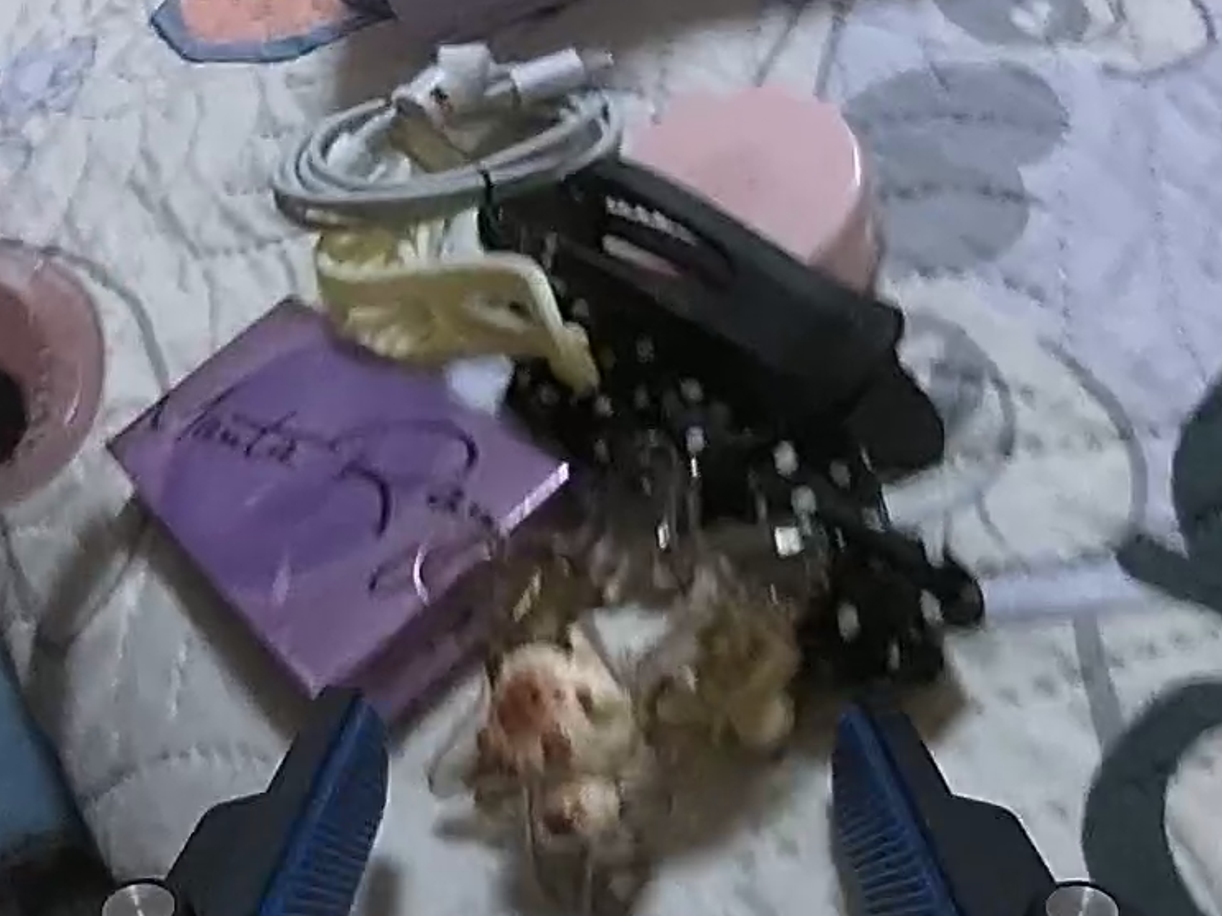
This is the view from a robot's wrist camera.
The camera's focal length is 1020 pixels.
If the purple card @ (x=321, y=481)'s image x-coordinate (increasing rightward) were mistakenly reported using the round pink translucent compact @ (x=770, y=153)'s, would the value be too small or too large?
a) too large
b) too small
a) too large
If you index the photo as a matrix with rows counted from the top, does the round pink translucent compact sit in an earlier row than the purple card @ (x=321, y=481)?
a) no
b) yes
b) yes
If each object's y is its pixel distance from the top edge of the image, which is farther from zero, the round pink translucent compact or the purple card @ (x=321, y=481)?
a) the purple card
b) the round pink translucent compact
a) the purple card
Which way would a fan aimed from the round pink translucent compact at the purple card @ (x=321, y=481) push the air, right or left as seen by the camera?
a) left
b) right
a) left
